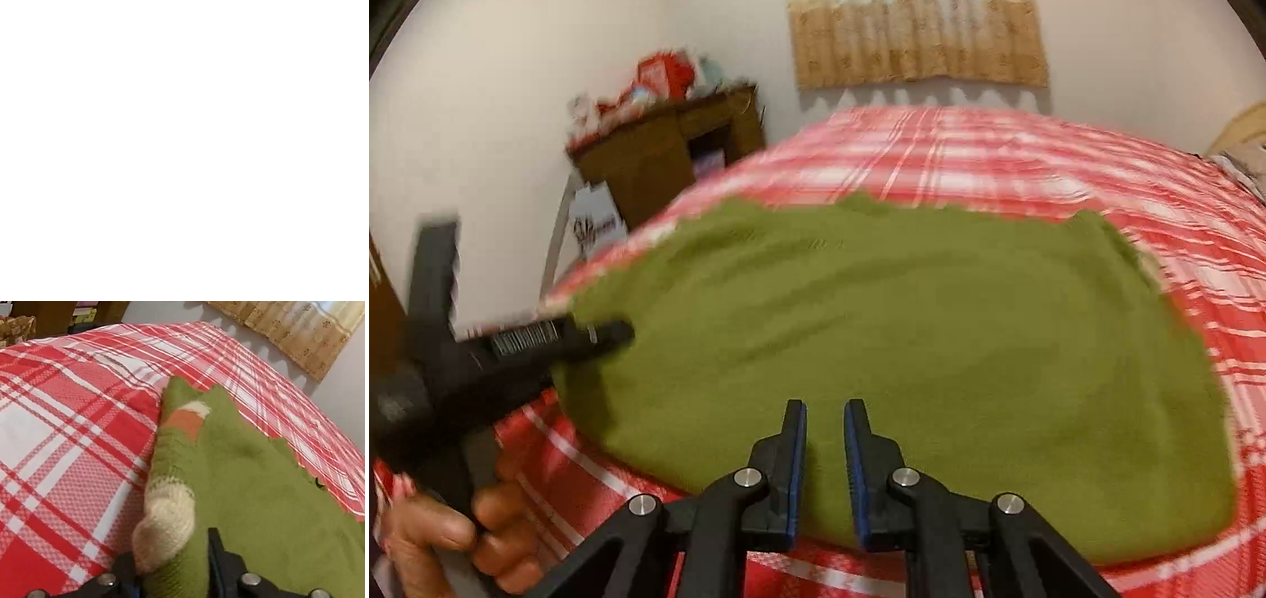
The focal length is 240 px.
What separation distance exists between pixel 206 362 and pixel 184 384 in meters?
0.219

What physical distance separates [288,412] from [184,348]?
1.019 feet

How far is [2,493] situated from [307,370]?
7.206 feet

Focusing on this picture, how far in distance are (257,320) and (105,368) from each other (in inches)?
75.18

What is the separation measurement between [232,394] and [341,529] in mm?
262

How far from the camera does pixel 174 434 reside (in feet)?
0.493

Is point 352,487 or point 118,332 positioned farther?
point 352,487

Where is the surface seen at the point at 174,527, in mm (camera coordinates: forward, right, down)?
(80, -3, 27)

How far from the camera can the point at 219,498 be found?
0.152 metres

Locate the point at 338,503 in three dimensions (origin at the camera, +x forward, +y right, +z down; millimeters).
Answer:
(312, 253, 79)

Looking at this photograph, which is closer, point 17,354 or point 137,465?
point 137,465

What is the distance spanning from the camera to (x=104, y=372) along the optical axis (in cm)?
21.7

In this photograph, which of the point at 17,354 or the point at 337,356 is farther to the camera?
the point at 337,356

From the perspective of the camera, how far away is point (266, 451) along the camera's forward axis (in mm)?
236

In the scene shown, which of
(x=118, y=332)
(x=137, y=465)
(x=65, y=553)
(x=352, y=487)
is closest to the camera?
(x=65, y=553)

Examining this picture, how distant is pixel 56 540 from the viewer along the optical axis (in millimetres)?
92

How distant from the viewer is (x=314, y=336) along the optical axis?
162.4 centimetres

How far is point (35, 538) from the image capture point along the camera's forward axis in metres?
0.087

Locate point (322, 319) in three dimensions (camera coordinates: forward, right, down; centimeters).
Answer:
(152.6, 119.1, -114.0)

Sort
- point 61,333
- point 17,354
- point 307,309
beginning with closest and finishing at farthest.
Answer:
1. point 17,354
2. point 61,333
3. point 307,309

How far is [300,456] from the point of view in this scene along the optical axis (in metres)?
0.372

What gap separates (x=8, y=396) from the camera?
0.136 m

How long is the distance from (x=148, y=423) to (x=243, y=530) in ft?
0.368
